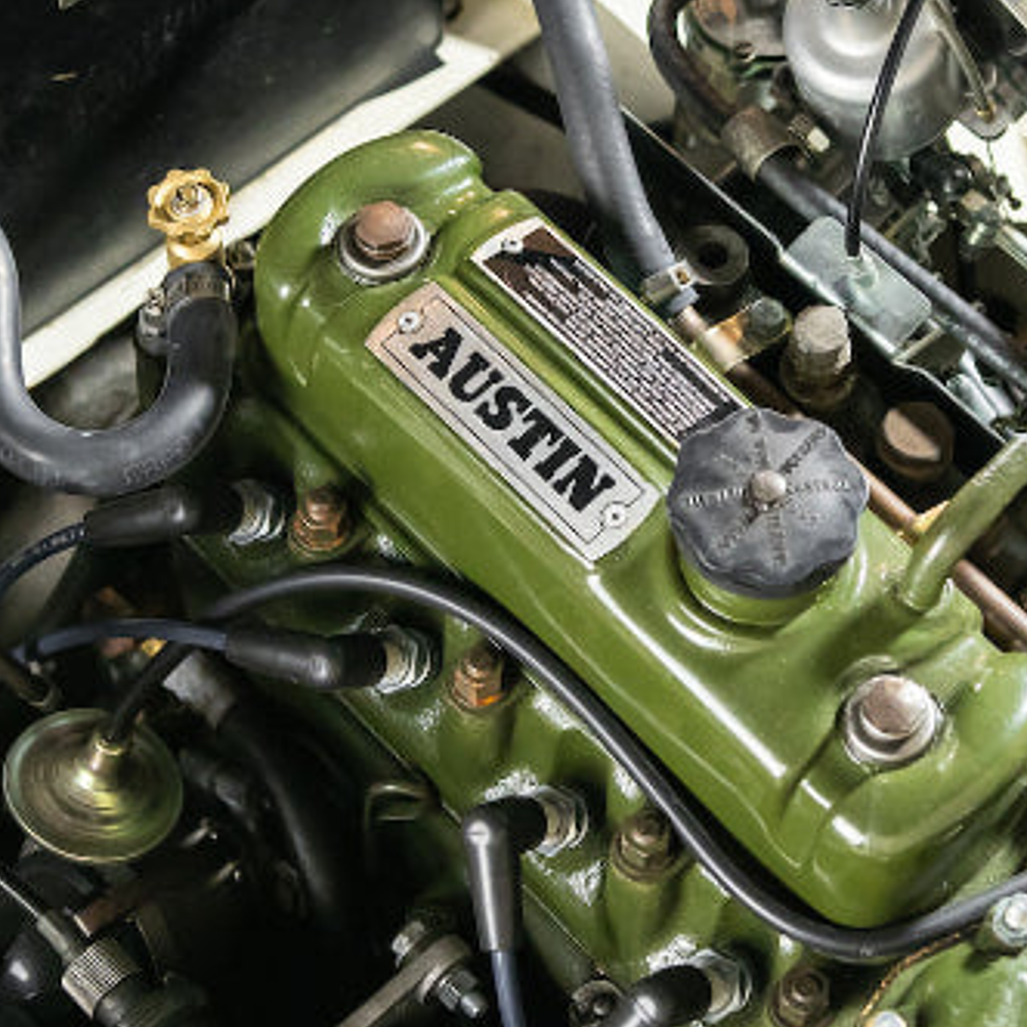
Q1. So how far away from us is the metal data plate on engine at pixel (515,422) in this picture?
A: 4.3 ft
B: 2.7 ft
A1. A

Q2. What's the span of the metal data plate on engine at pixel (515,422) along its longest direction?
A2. 0.4 ft

